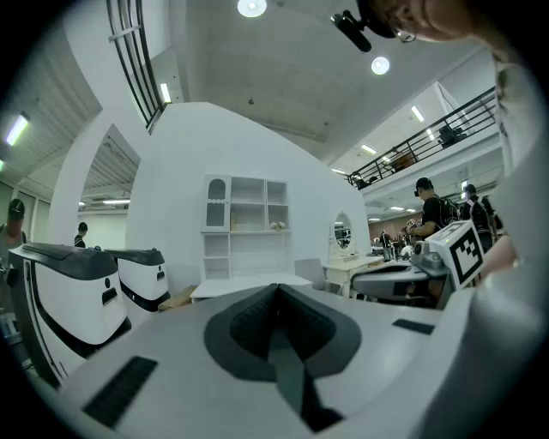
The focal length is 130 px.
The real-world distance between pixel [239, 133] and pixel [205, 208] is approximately 1.44 m.
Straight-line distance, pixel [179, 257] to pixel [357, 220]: 2.85 m.
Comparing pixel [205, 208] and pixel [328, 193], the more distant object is pixel [328, 193].
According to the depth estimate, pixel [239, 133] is 1.84 m from the camera.
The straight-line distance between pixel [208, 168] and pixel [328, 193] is 1.90 m.
